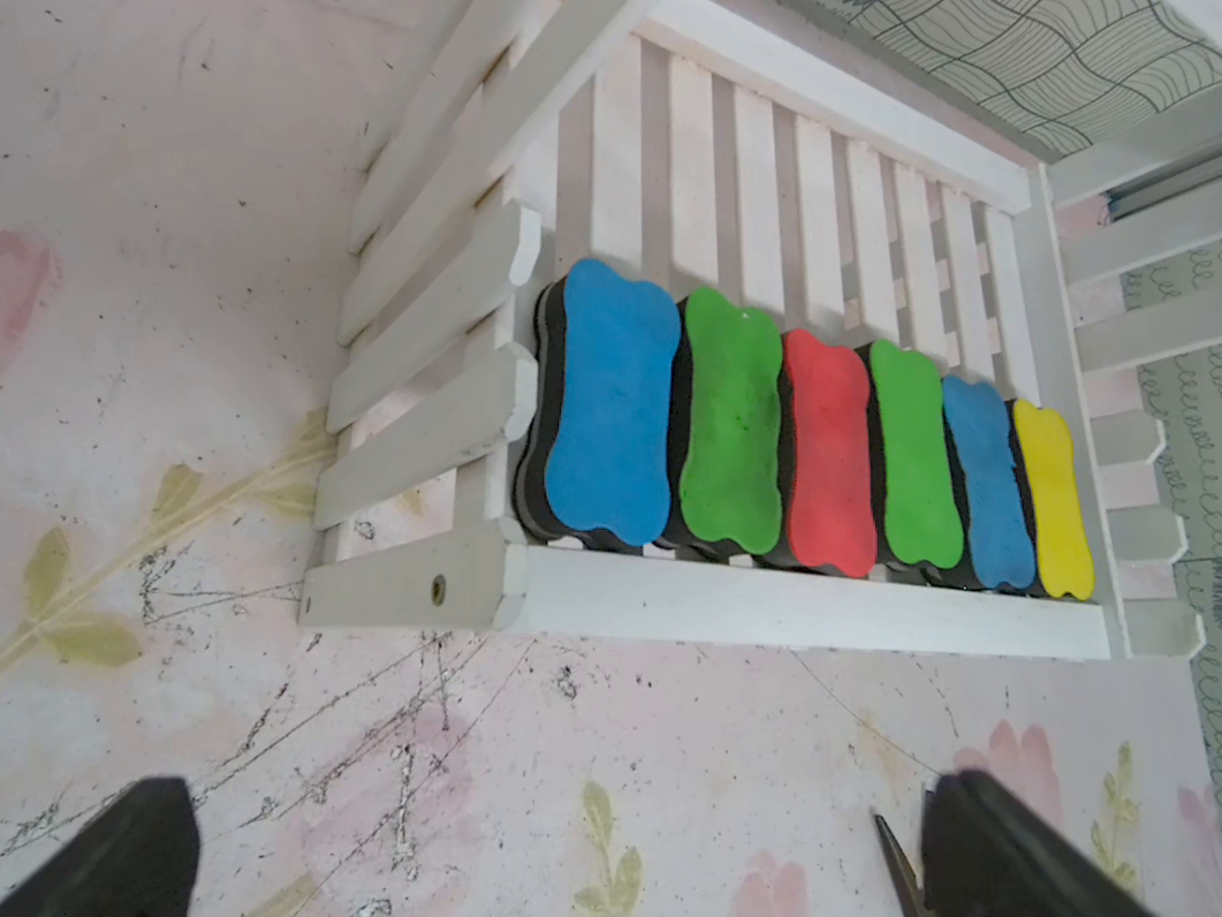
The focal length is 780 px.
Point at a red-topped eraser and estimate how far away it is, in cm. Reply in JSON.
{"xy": [825, 377], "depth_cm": 24.9}
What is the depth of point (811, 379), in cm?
24.5
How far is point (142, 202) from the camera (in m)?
0.30
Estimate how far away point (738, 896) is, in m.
0.36
